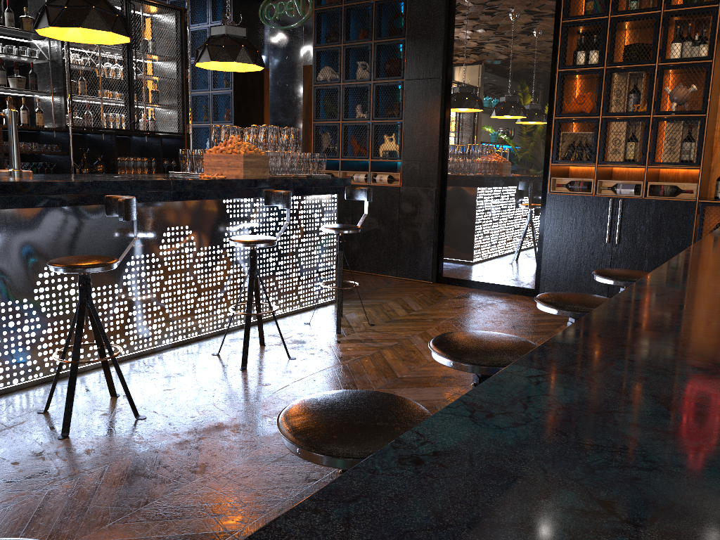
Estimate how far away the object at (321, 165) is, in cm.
569.0
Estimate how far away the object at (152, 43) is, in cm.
756.3
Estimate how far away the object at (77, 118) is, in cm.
683.0
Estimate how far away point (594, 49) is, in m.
5.75
